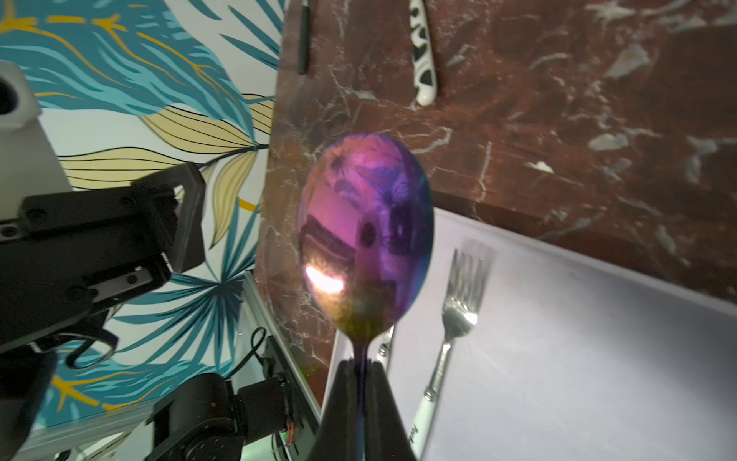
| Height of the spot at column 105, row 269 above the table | 7 inches |
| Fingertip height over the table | 4 inches |
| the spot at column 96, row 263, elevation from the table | 7 inches |
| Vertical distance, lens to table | 6 inches |
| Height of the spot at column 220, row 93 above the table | 3 inches |
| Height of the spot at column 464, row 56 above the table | 0 inches |
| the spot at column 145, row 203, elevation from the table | 7 inches |
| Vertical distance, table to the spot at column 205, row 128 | 4 inches |
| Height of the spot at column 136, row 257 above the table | 7 inches |
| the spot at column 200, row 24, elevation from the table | 5 inches |
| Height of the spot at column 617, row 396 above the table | 0 inches |
